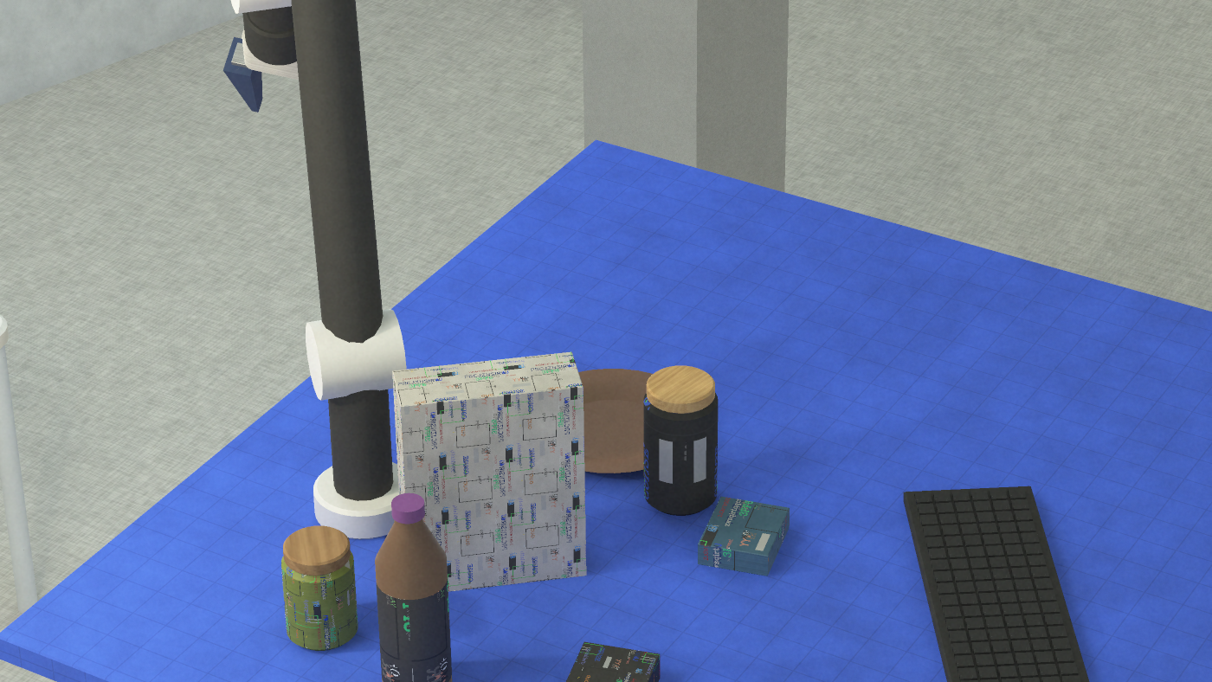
From the keyboard near (x=992, y=587) to the bottle near (x=413, y=598) it is 0.58 meters.
Comparing the point at (x=1187, y=559) and the point at (x=223, y=193), the more distant object is the point at (x=223, y=193).
The range from the camera to the keyboard near (x=992, y=587) is 3.18 meters.
Looking through the camera, the box near (x=744, y=536) is about 3.24 meters away.
